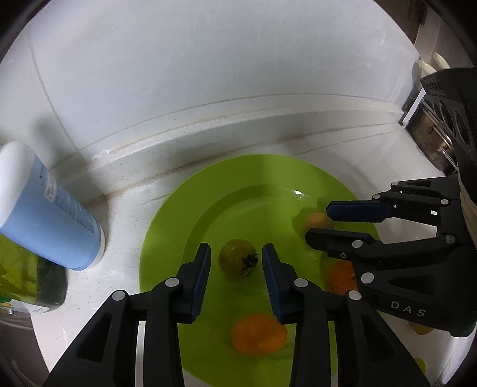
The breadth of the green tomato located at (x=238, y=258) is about 1 inch.
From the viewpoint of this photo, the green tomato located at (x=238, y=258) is 5 inches away.
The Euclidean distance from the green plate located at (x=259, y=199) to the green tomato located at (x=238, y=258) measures 3 inches.
